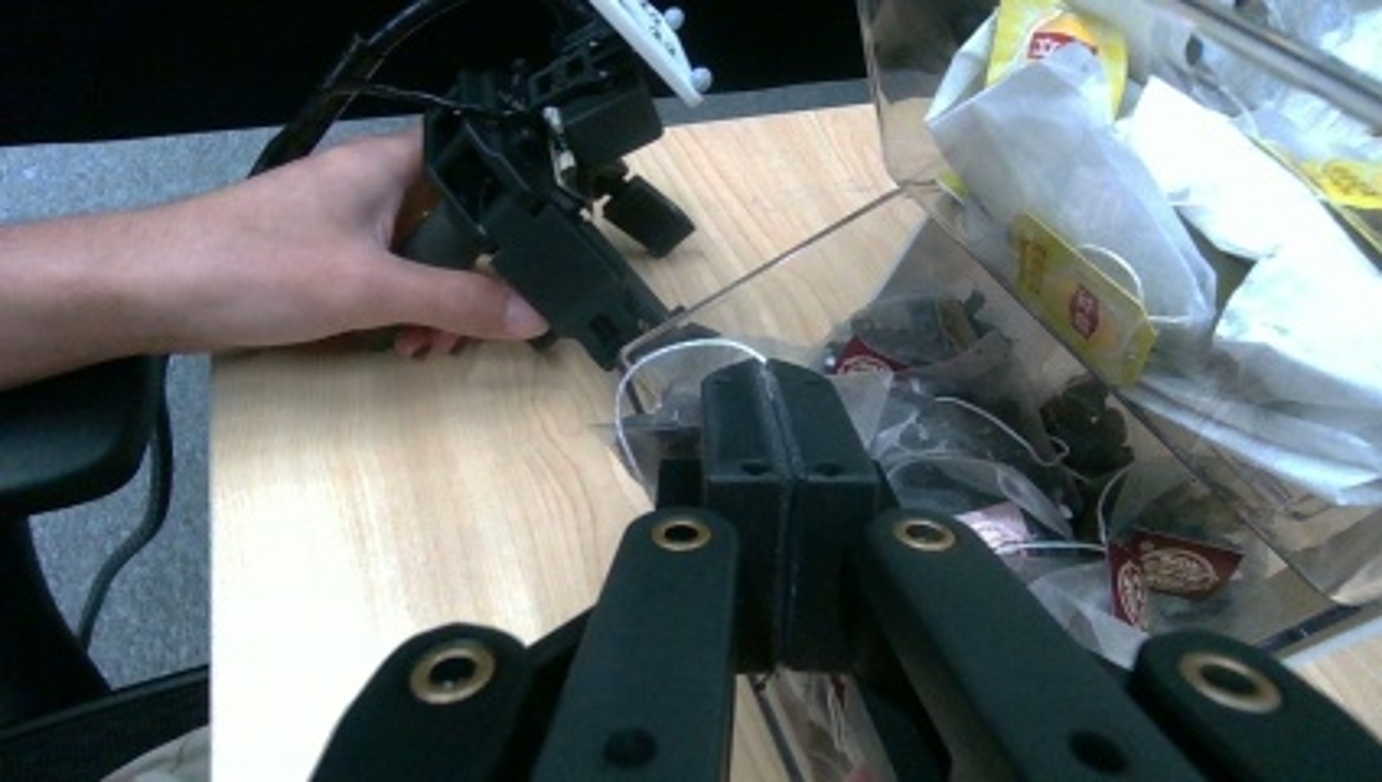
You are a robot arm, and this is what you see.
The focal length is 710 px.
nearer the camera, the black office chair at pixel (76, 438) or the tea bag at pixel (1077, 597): the tea bag
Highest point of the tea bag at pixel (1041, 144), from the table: 0.180 meters
